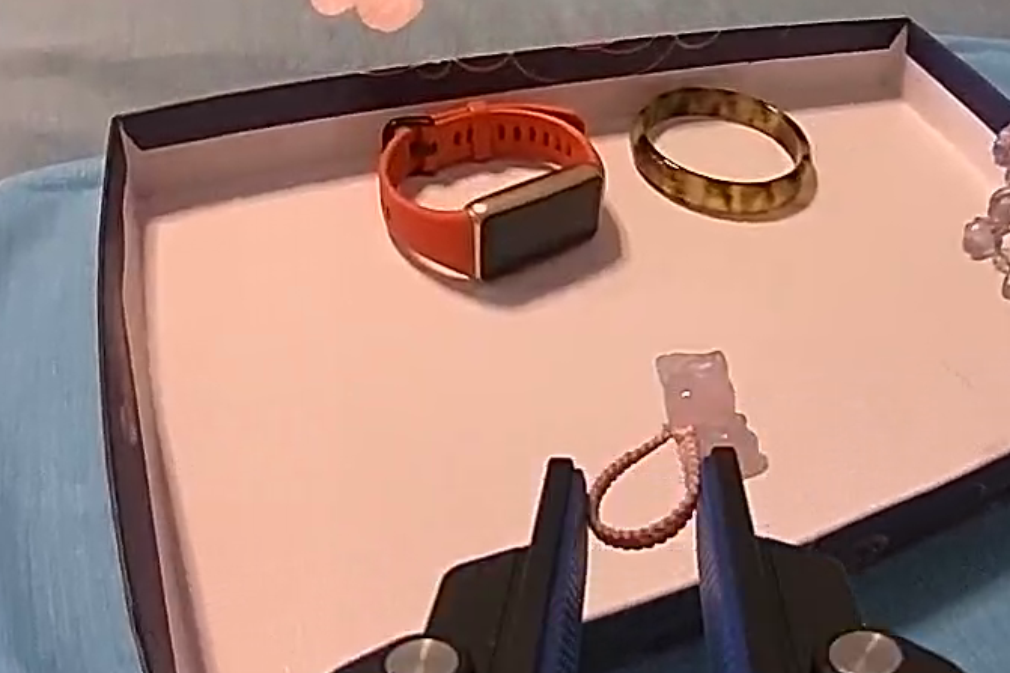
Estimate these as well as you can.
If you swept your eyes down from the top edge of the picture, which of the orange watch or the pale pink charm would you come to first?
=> the orange watch
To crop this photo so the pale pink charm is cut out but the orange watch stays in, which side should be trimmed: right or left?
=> right
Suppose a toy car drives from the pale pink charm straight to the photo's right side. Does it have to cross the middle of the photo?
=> no
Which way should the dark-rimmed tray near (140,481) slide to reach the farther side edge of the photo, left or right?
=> right
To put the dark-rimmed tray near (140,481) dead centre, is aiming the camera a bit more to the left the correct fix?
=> yes
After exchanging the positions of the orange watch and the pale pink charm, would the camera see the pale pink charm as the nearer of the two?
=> no
